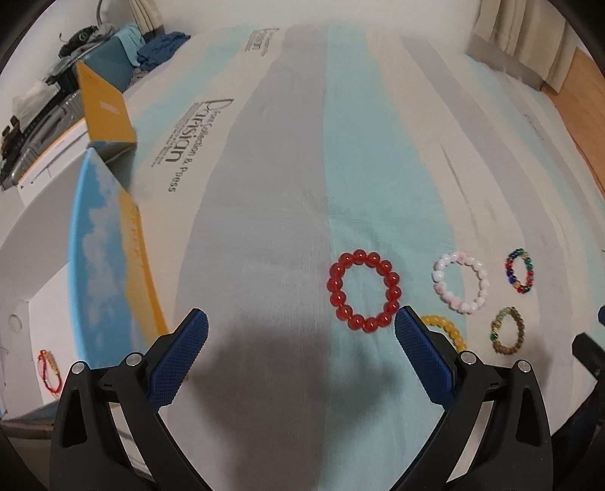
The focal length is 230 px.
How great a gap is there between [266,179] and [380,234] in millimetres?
146

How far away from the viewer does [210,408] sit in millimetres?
159

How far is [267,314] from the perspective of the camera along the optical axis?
19.8 cm

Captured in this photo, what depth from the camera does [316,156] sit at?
288 millimetres

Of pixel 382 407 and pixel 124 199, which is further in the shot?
pixel 124 199

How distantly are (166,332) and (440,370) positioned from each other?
0.718 feet

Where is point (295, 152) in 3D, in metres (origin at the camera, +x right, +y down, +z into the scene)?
(-0.007, -0.127, 0.292)

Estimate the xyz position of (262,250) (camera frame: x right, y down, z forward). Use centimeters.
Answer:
(-3.7, 0.3, 22.5)

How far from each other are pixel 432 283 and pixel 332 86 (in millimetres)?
427

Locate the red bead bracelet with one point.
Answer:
[364, 291]

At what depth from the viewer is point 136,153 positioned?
12.58 inches

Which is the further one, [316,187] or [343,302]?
[316,187]

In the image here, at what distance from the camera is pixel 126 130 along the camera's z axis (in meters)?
0.280

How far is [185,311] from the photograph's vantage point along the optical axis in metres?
0.197

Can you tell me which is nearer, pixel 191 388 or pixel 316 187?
pixel 191 388

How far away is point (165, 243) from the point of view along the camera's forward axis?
23.1 cm

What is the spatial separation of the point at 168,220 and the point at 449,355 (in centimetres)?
28.6

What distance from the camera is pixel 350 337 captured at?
18.9 cm
